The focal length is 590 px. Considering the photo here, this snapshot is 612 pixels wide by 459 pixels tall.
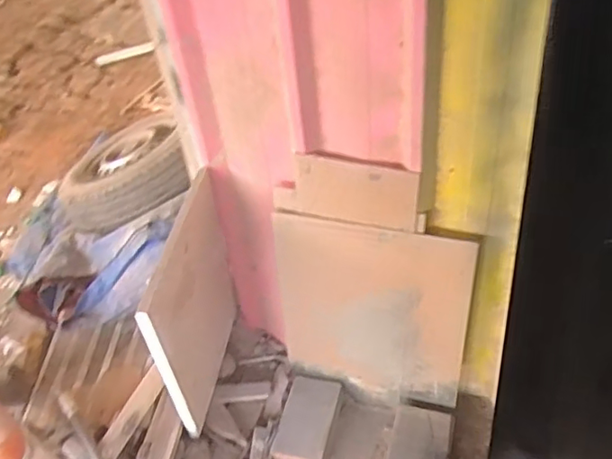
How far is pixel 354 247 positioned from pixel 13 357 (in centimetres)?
108.0

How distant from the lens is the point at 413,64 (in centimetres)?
104.8

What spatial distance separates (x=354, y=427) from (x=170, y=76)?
99.7cm

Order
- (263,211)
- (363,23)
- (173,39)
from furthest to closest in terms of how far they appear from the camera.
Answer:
(263,211) → (173,39) → (363,23)

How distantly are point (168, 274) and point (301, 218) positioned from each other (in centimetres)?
32.0

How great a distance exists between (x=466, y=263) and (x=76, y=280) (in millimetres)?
1148

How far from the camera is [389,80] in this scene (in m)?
1.12

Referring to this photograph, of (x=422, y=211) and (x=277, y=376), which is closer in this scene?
(x=422, y=211)

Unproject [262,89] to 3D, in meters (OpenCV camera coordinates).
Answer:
(-0.093, -0.297, 1.248)

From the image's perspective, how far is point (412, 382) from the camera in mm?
1539

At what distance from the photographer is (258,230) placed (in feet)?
5.07

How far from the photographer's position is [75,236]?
187.5cm

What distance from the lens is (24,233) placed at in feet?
7.27

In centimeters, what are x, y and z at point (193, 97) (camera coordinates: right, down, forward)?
(-25.0, -29.2, 130.2)

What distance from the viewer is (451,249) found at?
1263mm

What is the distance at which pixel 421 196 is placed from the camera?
1.21m

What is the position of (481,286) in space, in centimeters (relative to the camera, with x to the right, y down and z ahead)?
(38.8, 12.7, 130.3)

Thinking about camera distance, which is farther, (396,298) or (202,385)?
(202,385)

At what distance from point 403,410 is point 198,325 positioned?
0.56 metres

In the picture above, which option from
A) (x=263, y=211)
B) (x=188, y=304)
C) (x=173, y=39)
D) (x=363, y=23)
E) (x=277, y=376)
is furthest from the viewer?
(x=277, y=376)

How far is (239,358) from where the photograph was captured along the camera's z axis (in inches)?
66.67

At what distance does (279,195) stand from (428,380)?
0.62 meters

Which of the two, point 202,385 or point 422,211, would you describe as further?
point 202,385
